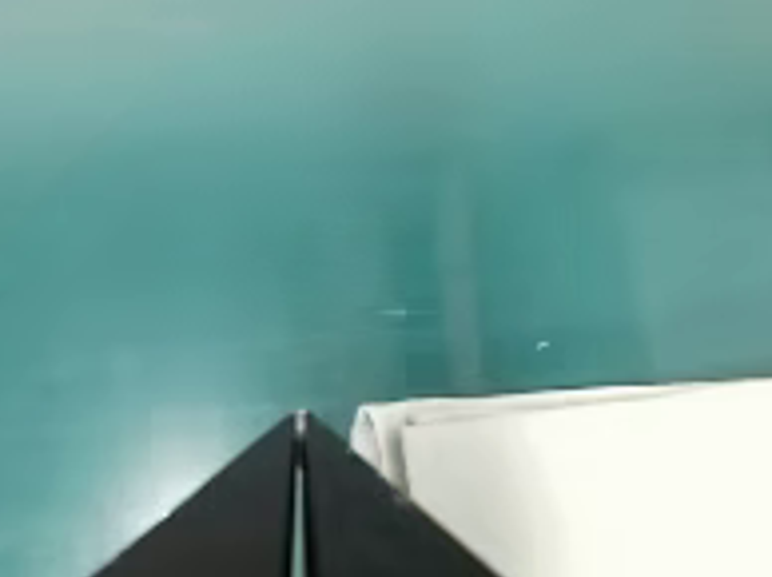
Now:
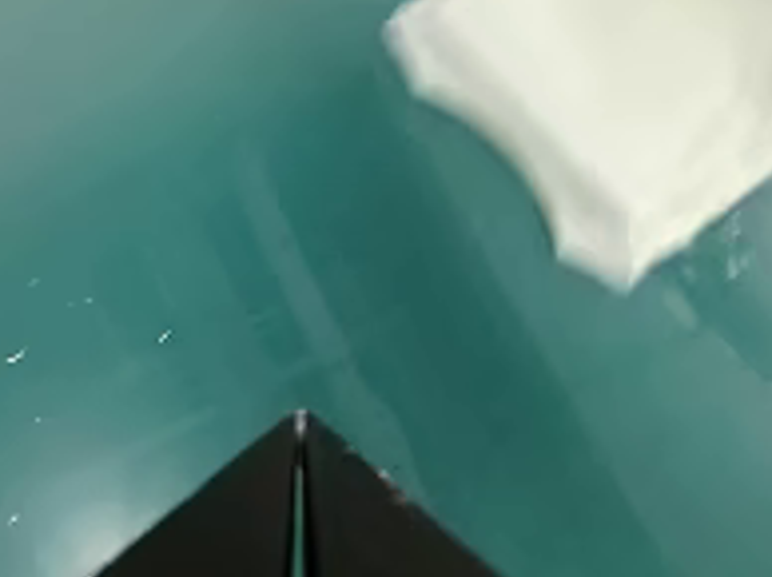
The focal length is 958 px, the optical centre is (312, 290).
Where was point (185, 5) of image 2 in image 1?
[641, 47]
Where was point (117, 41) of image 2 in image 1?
[567, 60]
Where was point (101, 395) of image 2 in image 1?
[462, 383]
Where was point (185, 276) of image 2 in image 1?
[572, 301]
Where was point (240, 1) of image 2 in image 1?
[697, 60]
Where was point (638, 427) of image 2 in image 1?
out of view
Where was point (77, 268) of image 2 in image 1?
[472, 257]
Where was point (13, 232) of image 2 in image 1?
[422, 204]
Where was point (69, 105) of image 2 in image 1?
[506, 104]
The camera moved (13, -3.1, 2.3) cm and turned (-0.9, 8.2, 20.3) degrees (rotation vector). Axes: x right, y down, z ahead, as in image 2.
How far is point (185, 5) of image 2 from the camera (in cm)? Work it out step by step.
In image 1: (641, 47)
Lens distortion: small
With the camera's turn undone = (641, 47) rotated by (0.9, -8.2, -20.3) degrees = (395, -34)
Shift in x = 395 - 185 = 210 px
Pixels from centre = 395 - 312 = 83 px
Depth = (focal length × move right - pixels from centre × move ahead) / shift = (958 × 13 - 83 × 2.3) / 210 = (12454 - 190.9) / 210 = 12263.1 / 210 = 58.4 cm
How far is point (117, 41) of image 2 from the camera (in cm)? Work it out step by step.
In image 1: (567, 60)
Lens distortion: small
With the camera's turn undone = (567, 60) rotated by (0.9, -8.2, -20.3) degrees = (333, 0)
Shift in x = 333 - 117 = 216 px
Pixels from centre = 333 - 312 = 21 px
Depth = (focal length × move right - pixels from centre × move ahead) / shift = (958 × 13 - 21 × 2.3) / 216 = (12454 - 48.3) / 216 = 12405.7 / 216 = 57.4 cm
